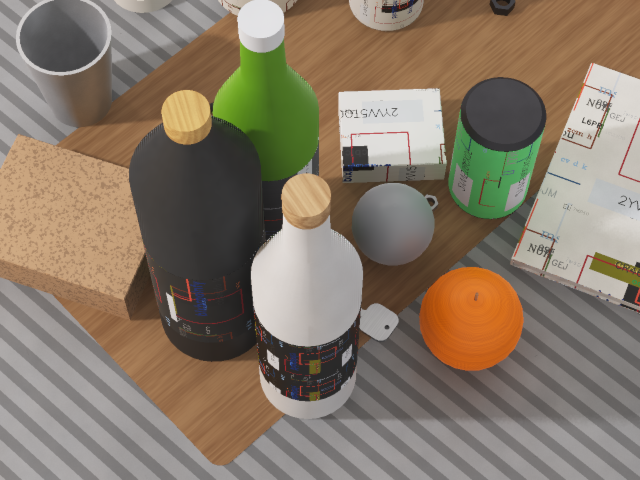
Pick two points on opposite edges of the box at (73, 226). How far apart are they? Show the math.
True span ≈ 11.4 cm
Opposite edges: (51, 293), (96, 159)
Apparent span = √((96 − 51)² + (293 − 159)²) = 141 px
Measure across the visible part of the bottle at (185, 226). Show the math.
True span ≈ 8.6 cm
Opposite edges: (140, 230), (264, 221)
Apparent span = √((264 − 140)² + (230 − 221)²) = 124 px
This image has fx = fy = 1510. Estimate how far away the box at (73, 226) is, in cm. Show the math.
Distance from the camera = focal length × true span / apparent span = 1510 × 11.4 / 141 = 122.1 cm
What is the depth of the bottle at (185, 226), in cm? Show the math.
Distance from the camera = focal length × true span / apparent span = 1510 × 8.6 / 124 = 104.7 cm
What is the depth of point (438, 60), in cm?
131.6
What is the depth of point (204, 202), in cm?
97.1
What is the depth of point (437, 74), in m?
1.309
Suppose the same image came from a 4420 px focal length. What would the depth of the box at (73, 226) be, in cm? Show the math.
Distance from the camera = focal length × true span / apparent span = 4420 × 11.4 / 141 = 357.4 cm
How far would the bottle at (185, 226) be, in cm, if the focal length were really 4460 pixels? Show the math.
Distance from the camera = focal length × true span / apparent span = 4460 × 8.6 / 124 = 309.3 cm
